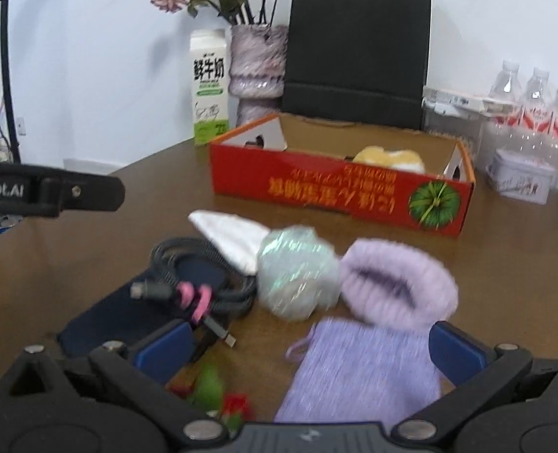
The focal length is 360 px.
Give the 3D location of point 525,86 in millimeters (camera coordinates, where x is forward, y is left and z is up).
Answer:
(530, -454, 270)

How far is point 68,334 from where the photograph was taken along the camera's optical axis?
219 millimetres

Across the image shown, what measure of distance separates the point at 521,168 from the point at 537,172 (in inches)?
1.24

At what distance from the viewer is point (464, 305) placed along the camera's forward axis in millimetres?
284

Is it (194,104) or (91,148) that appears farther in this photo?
(91,148)

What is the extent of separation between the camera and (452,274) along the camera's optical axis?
1.069ft

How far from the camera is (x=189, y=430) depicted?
0.056 m

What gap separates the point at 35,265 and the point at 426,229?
1.456 ft

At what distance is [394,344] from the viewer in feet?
0.777

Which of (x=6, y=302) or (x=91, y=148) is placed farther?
(x=91, y=148)

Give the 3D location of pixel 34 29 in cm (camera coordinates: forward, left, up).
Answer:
(103.5, 98.1, 77.4)

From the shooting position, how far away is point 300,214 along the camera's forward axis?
17.13 inches

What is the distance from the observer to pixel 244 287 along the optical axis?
28.5 centimetres

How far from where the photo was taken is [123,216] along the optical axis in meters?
0.434

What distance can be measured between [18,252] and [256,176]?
1.038ft

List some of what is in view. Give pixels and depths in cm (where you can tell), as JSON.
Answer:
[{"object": "table", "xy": [531, 276], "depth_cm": 31.7}, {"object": "dark pouch", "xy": [115, 315], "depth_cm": 24.0}, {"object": "shiny ball", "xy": [299, 276], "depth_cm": 24.8}, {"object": "red box", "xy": [340, 191], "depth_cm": 41.6}, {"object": "white cloth", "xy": [233, 235], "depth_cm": 33.4}, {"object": "coiled cable", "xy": [194, 271]}]

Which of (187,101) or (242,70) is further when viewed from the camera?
(187,101)

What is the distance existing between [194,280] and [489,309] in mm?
252
